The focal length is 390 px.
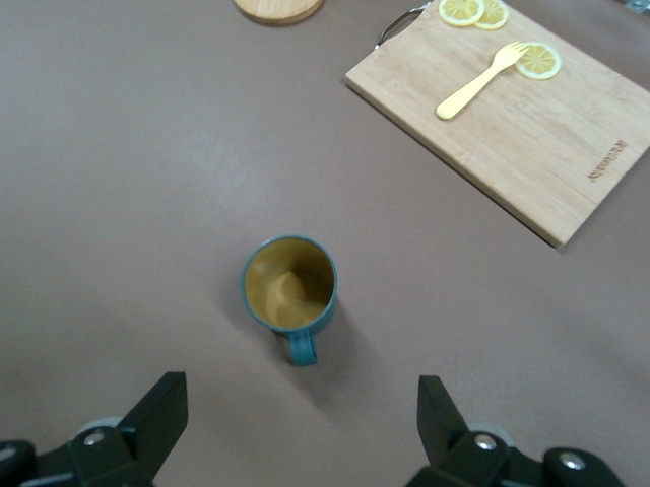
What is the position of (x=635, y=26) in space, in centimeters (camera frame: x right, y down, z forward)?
(40.7, -29.3, 52.0)

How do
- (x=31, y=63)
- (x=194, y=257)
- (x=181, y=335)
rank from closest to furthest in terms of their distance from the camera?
(x=181, y=335) < (x=194, y=257) < (x=31, y=63)

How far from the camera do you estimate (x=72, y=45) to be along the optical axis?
1.808 feet

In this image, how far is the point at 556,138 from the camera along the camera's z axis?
0.460m

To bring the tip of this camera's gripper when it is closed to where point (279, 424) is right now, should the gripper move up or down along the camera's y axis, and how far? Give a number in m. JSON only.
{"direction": "down", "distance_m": 0.110}

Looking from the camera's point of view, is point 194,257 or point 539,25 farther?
point 539,25

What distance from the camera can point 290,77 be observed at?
1.704ft

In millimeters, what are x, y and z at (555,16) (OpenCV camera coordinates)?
(309, -314, 531)

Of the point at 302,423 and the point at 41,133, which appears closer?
the point at 302,423

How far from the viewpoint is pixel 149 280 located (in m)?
0.433

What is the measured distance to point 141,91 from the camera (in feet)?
1.706

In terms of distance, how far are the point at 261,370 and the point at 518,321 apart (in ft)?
0.884

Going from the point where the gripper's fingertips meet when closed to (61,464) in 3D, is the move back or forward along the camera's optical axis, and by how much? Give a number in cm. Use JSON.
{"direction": "back", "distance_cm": 6.4}

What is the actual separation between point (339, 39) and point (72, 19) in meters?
0.390

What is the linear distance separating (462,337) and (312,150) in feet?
0.901

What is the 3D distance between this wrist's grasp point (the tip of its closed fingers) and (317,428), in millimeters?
242

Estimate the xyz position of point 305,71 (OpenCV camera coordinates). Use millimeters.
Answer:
(-30, -235, 522)

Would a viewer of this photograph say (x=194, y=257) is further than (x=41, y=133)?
No

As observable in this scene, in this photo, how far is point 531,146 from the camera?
45.7 centimetres

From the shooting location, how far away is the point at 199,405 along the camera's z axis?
389mm

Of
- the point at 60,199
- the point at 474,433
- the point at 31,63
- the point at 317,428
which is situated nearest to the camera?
the point at 474,433

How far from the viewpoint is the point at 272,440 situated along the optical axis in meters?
0.377

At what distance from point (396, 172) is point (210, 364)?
29.7 centimetres

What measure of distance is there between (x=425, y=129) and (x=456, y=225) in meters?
0.123

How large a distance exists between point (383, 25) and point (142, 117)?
0.349 metres

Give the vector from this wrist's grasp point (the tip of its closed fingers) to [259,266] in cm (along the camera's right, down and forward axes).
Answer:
(-5.2, -4.5, 19.6)

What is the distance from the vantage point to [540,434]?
37.1 centimetres
